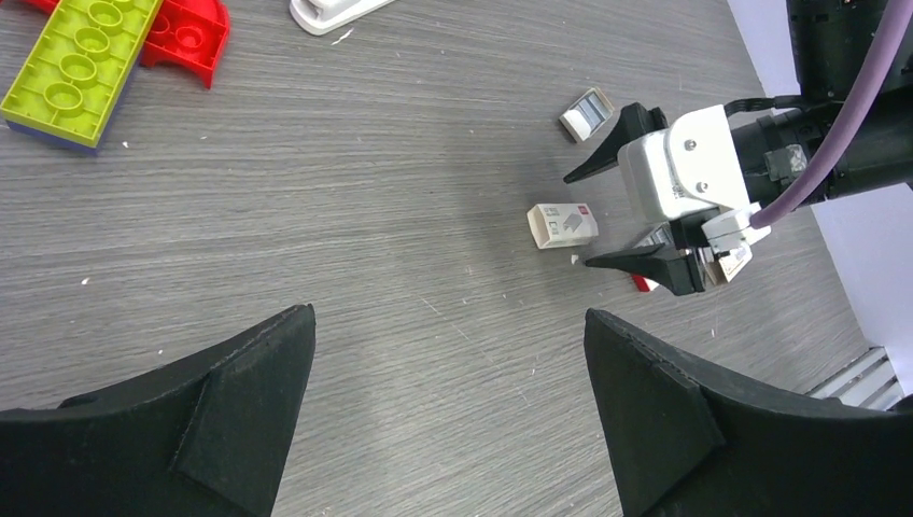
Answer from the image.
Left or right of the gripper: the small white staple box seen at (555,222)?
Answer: Right.
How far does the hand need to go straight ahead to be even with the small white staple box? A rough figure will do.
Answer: 166 millimetres.
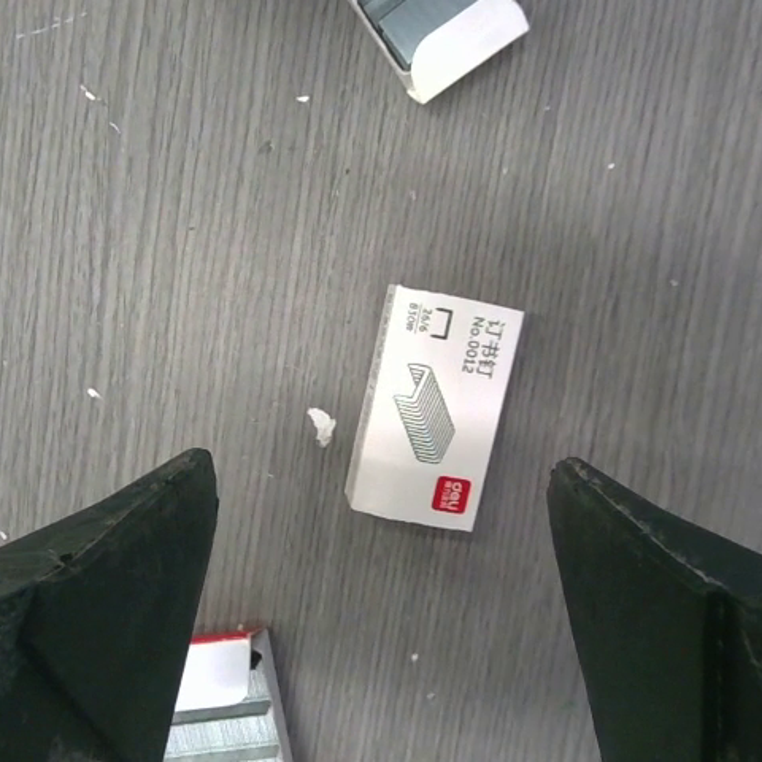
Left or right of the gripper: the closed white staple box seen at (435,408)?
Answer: Right.
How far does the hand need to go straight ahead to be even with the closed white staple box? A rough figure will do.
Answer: 17 millimetres.
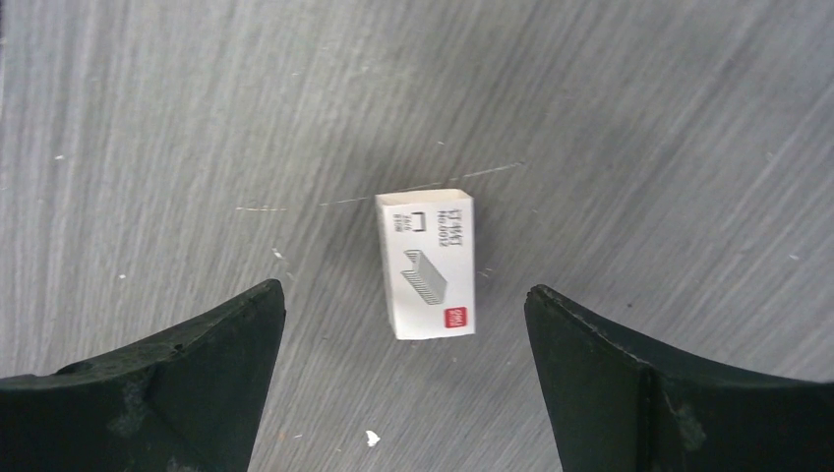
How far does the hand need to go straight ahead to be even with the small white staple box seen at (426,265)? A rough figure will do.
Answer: 9 millimetres.
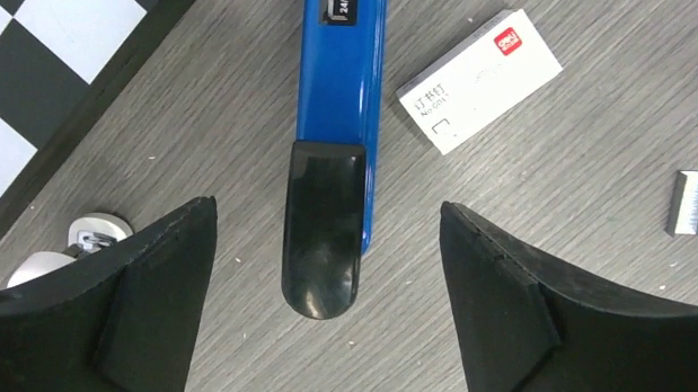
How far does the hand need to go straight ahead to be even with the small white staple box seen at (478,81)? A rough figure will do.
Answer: 56 millimetres.
